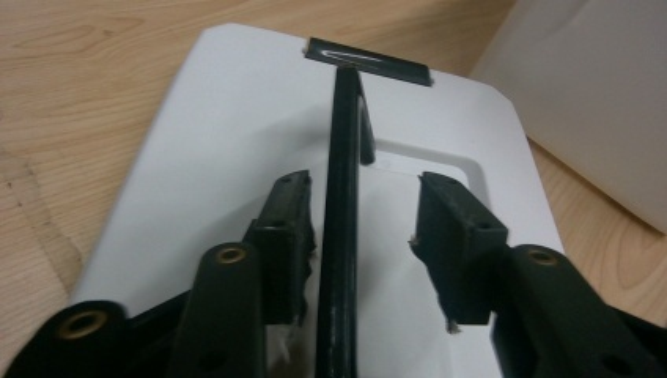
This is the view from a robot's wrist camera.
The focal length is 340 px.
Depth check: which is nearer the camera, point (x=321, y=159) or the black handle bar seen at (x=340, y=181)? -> The black handle bar seen at (x=340, y=181), by the look of it.
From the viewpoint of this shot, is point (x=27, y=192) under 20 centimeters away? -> yes
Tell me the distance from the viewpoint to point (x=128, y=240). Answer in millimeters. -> It's 108 millimeters away.
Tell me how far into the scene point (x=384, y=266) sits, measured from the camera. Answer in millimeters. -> Estimated at 123 millimeters.
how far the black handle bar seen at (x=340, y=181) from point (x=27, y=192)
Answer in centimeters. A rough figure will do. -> Looks like 13 centimeters.
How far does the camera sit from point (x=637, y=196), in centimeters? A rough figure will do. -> It's about 19 centimeters away.
